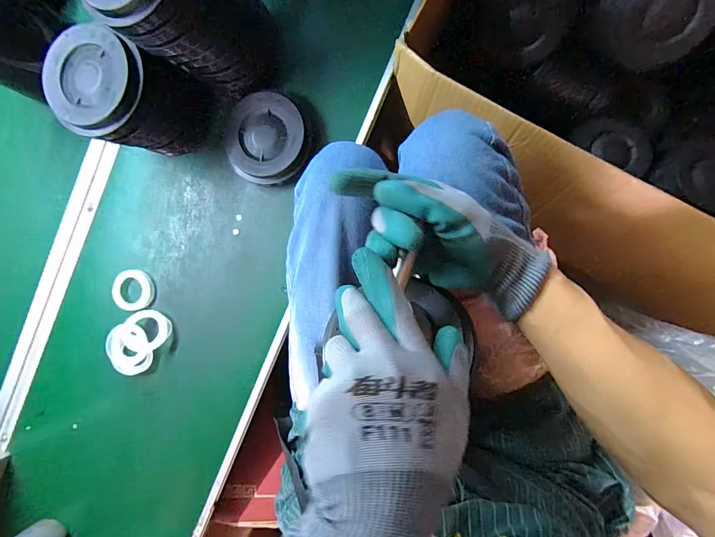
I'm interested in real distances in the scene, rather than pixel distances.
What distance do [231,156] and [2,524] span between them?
0.685 meters

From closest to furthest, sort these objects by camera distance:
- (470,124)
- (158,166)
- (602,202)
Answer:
(470,124) < (602,202) < (158,166)

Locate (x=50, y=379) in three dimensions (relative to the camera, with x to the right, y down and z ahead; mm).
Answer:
(-481, 175, 562)

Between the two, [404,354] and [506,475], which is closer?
[404,354]

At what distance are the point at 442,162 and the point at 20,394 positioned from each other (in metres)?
0.698

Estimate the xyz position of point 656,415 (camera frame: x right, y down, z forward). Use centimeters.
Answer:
(20.8, 10.2, 24.8)

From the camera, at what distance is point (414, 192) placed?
0.269m

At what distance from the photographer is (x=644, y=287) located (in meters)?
0.539

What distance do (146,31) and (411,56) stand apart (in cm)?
29.3

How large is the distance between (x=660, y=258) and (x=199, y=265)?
0.644m

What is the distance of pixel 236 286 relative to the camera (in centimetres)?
52.3

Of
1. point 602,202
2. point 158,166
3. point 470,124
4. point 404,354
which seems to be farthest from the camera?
point 158,166

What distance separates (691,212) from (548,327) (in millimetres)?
291

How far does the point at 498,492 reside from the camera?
0.333 meters

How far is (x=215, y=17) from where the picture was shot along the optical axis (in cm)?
41.4

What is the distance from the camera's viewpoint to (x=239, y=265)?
516mm

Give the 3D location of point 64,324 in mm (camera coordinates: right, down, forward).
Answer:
(-457, 87, 558)

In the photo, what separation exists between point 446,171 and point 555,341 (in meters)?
0.170

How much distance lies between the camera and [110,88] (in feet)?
1.297

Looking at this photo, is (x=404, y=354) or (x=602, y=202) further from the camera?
(x=602, y=202)

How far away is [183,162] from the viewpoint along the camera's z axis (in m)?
0.510

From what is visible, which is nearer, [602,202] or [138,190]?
[602,202]

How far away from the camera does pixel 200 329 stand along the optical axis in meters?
0.534
